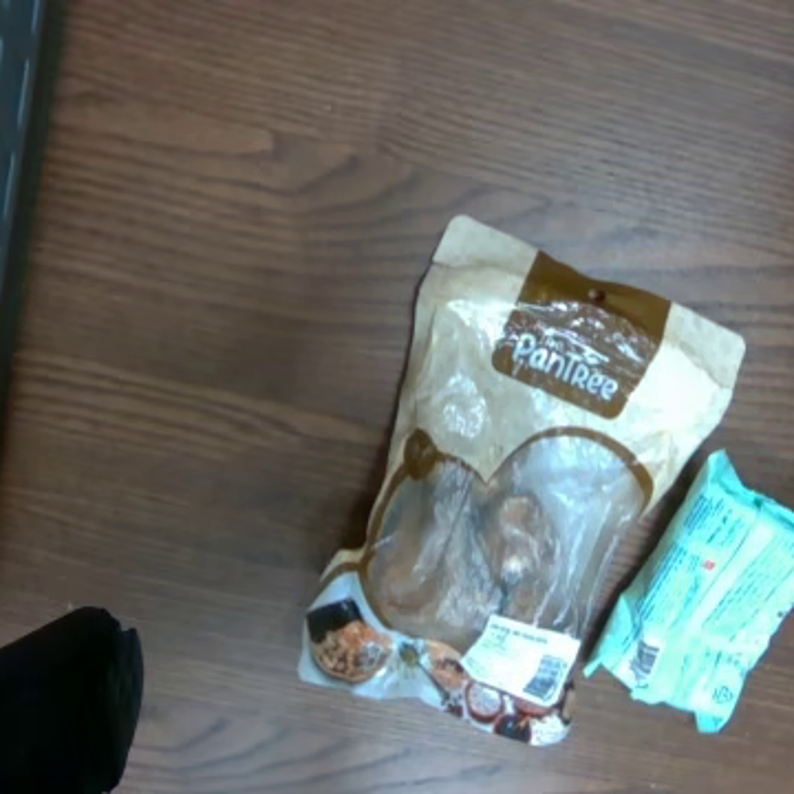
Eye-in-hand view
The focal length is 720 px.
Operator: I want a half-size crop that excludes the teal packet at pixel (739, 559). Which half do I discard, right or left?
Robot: right
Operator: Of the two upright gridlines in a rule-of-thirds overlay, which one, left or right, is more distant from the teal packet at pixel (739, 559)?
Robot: left
